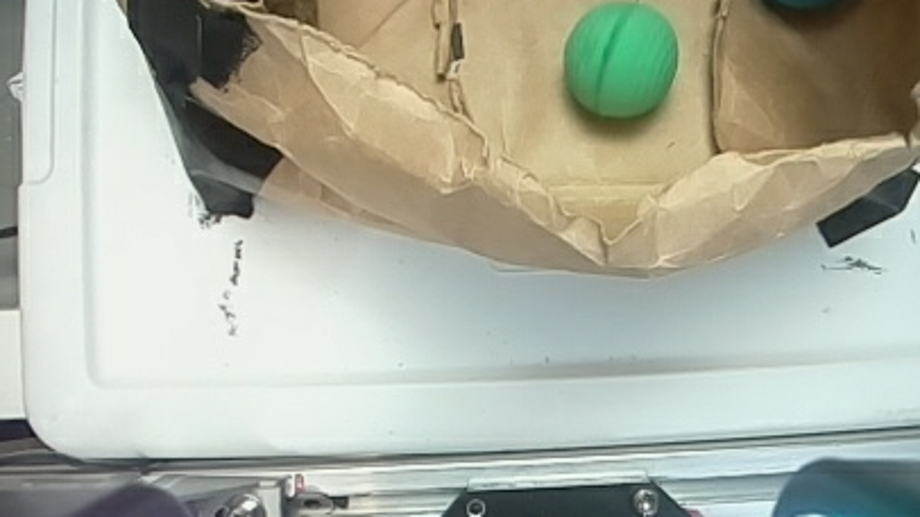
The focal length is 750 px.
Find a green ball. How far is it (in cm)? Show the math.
Position in the image: (624, 41)
Endpoints: (620, 3), (620, 119)
Size in pixels = 119 - 3 = 116 px
Real size ≈ 4.0 cm
Depth = focal length × real size / size in pixels = 750 × 4.0 / 116 = 25.9 cm
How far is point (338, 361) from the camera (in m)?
0.284
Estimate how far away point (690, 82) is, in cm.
28.7
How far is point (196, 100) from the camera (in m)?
0.189
